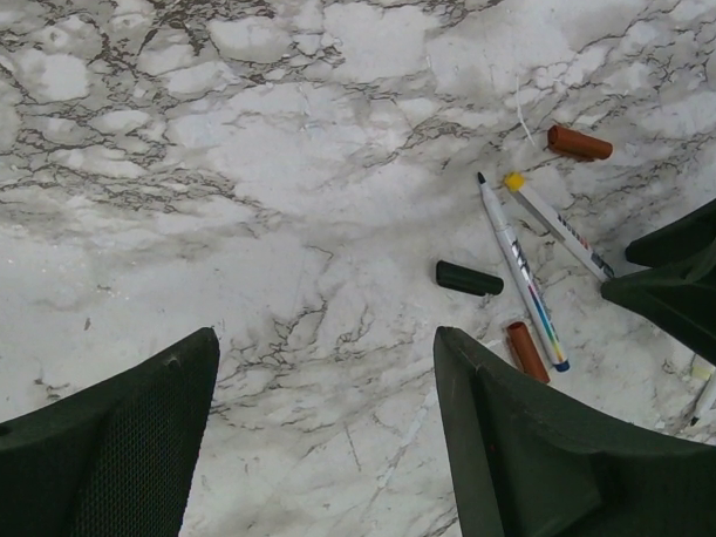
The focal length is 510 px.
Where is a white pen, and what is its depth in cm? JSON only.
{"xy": [523, 279], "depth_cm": 30.1}
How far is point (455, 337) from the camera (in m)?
0.132
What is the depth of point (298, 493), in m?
0.286
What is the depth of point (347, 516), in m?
0.295
